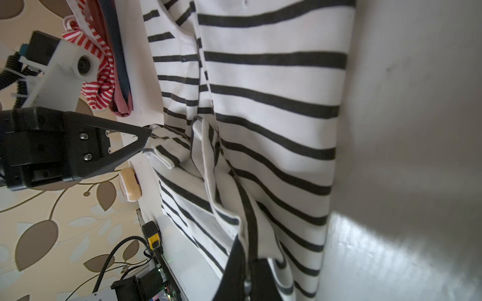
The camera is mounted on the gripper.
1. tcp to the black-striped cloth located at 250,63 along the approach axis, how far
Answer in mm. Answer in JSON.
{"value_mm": 31}
